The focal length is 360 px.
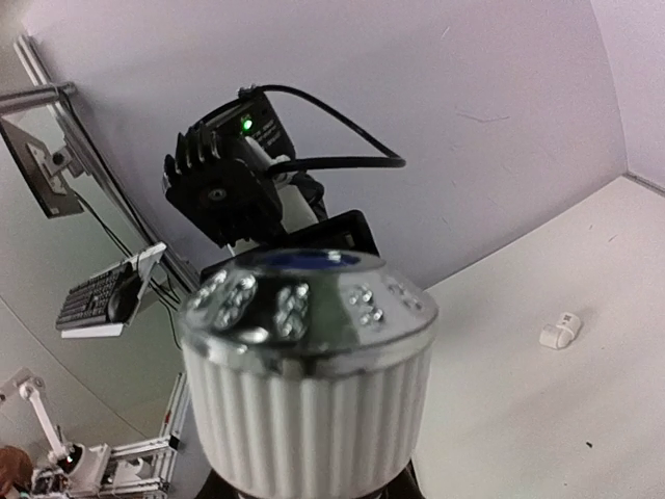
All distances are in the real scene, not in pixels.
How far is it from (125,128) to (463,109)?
0.649 m

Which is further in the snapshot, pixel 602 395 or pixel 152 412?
pixel 152 412

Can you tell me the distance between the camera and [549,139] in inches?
25.24

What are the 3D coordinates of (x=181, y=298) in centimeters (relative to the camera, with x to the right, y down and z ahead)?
(-32.3, 11.0, 75.7)

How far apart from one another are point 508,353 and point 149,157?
0.731m

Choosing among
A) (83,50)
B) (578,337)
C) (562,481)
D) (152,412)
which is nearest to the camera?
(562,481)

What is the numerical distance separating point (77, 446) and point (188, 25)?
1026 millimetres

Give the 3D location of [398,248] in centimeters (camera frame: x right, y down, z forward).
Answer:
(15.3, -0.2, 73.7)

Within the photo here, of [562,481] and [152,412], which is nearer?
[562,481]

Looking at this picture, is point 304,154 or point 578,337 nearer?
point 578,337

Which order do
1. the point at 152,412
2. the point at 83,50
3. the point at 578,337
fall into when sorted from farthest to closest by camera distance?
the point at 152,412, the point at 83,50, the point at 578,337

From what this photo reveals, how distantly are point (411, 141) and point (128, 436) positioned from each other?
1985mm

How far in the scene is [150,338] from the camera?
1.283m

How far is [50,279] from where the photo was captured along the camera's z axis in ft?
3.725

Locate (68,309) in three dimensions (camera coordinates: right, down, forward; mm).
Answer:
(-693, 160, 787)

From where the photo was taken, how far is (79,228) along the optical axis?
3.452ft

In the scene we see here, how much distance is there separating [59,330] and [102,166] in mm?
499

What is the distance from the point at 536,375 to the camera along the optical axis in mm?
452

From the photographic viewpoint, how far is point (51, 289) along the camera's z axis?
115.8cm

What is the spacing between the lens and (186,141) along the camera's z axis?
0.404 ft

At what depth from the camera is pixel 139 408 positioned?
4.856ft

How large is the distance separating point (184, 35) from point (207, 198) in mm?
566

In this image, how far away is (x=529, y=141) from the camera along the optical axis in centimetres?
64.3
